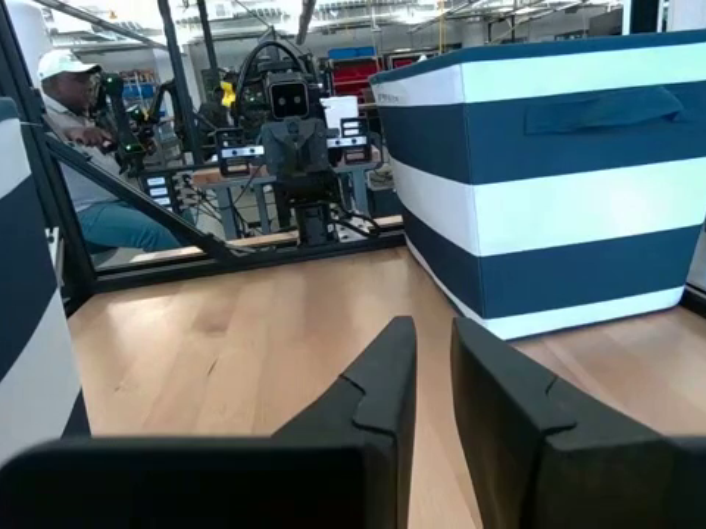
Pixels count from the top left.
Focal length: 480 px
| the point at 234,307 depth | 633 millimetres |
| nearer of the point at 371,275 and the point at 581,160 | The point at 581,160 |
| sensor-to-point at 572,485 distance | 50 millimetres |
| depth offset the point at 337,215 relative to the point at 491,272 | 379 millimetres |
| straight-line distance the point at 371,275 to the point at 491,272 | 269 millimetres |
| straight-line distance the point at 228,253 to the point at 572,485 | 763 millimetres |
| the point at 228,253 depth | 779 millimetres |
